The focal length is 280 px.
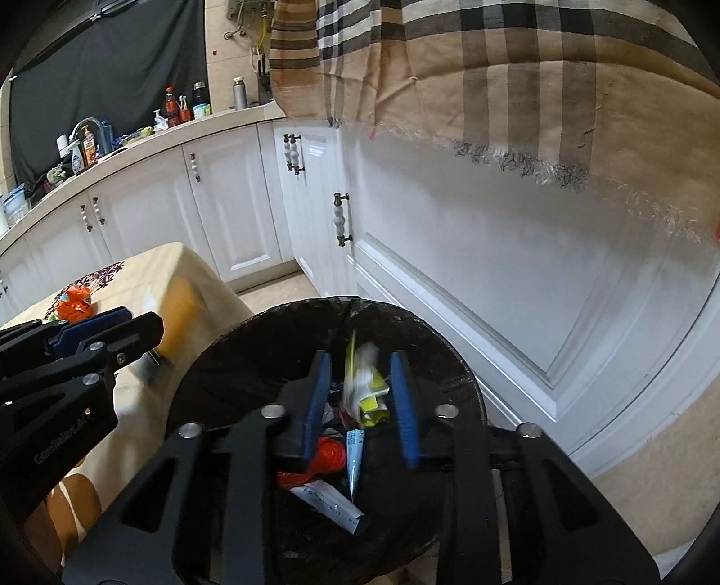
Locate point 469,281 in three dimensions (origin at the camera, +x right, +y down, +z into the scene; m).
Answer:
(0.129, -0.009, 0.316)

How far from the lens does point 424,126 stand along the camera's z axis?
0.208m

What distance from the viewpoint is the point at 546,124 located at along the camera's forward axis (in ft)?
0.407

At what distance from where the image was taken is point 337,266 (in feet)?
2.377

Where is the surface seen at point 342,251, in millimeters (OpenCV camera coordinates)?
(-46, -90, 655)

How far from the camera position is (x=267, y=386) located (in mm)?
297

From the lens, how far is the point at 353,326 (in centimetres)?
30.2

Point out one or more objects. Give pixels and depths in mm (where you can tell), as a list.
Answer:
- kitchen counter [136, 148]
- black-lined trash bin [252, 342]: 290 mm
- yellow-green crumpled wrapper [365, 387]

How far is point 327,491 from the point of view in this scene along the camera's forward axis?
216 millimetres

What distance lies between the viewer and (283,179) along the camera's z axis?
0.963m

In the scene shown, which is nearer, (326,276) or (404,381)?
(404,381)

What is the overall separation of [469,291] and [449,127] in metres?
0.197

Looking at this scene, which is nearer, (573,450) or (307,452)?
(307,452)

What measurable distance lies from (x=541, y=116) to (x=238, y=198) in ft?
3.507

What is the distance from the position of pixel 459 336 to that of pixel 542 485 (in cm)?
33.3

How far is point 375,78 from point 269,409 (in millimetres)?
292

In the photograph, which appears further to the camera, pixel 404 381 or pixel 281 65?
pixel 281 65

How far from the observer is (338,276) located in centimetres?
75.0
